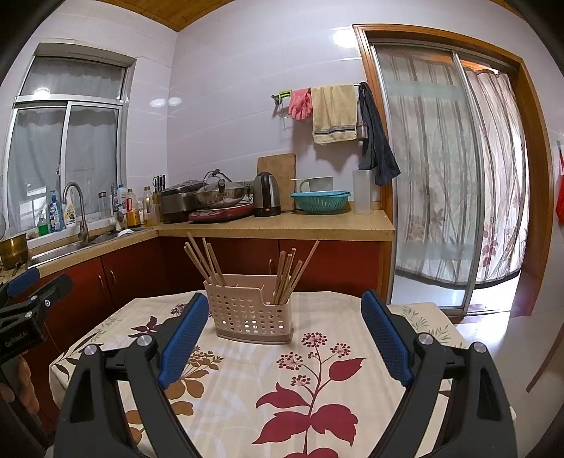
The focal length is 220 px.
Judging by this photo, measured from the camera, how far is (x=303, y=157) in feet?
4.103

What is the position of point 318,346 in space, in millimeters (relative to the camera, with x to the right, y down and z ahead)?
(75, 237, 427)

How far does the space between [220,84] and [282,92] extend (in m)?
0.617

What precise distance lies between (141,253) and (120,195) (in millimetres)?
639

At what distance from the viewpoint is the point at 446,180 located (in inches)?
43.40

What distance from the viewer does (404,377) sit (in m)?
0.060

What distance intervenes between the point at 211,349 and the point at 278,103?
4.539 feet

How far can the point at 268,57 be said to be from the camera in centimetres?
114.7

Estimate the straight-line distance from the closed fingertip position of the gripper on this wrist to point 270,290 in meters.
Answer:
0.360

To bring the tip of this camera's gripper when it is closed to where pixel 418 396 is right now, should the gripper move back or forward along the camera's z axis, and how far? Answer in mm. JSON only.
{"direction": "back", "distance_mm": 84}

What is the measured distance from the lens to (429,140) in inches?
43.12

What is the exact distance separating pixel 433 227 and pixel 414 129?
26.39 inches

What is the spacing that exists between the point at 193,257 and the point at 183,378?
0.255m

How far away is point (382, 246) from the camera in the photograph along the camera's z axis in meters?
0.676

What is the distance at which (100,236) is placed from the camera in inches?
36.90

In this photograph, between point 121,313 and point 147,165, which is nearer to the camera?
point 121,313

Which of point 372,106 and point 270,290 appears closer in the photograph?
point 270,290

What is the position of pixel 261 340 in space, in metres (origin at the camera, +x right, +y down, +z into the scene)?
(-0.053, 0.233, 0.450)

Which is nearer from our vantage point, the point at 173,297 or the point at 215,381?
the point at 215,381

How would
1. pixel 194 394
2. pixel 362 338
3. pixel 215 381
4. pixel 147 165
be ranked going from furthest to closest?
pixel 147 165 > pixel 362 338 > pixel 215 381 > pixel 194 394

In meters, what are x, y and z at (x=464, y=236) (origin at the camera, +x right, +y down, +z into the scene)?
(1.245, -0.009, 1.106)

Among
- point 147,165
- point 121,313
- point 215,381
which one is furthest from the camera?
point 147,165

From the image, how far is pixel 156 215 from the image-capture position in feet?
3.969

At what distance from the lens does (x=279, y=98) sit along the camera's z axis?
3.735ft

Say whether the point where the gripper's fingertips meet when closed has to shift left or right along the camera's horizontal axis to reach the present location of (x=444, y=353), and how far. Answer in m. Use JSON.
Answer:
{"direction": "right", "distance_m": 0.064}

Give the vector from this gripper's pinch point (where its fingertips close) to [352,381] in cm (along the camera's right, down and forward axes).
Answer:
(12.3, 22.3, 18.5)

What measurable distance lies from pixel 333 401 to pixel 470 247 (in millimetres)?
1484
